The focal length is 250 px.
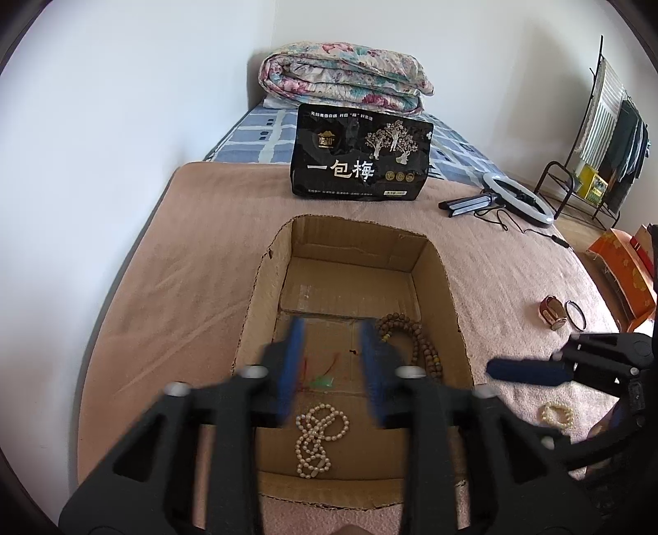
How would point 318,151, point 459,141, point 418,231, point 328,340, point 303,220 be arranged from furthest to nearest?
point 459,141, point 418,231, point 318,151, point 303,220, point 328,340

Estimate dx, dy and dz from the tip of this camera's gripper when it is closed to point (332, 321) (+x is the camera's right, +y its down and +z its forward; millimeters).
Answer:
(3, 27, 120)

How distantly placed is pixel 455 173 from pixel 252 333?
672 mm

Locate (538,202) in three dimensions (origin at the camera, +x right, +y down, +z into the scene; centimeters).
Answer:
(64.0, -17.6, 57.1)

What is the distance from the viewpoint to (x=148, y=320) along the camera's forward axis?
21.5 centimetres

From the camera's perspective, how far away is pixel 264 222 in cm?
35.0

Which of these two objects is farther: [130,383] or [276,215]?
[276,215]

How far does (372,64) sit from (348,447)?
1.102m

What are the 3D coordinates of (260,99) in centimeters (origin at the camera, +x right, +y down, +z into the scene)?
(-34.5, -78.5, 103.4)

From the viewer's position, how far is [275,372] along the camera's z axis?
81mm

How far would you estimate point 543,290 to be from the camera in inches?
12.85

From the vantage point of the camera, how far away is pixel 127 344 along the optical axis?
0.624ft

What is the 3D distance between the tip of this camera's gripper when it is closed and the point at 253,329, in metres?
0.086

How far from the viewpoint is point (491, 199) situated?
489 millimetres

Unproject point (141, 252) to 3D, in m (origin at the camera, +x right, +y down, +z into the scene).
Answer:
(-0.257, -0.010, 0.276)

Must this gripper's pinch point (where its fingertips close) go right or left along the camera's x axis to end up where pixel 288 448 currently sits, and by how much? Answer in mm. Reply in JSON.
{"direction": "left", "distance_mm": 33}

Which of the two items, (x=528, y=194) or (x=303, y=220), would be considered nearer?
(x=303, y=220)

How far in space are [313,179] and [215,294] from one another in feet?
0.748

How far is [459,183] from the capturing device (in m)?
0.546

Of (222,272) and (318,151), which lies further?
(318,151)

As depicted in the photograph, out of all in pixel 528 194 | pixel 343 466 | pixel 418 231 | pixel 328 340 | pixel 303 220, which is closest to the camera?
pixel 343 466

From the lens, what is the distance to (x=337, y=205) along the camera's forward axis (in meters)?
0.406

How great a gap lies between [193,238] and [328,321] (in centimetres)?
21.3

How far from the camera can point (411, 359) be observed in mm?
227

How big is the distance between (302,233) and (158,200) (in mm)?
285

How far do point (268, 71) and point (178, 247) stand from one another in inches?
33.01

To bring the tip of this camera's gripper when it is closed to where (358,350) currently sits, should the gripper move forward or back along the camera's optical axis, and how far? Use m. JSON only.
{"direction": "forward", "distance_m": 0.100}
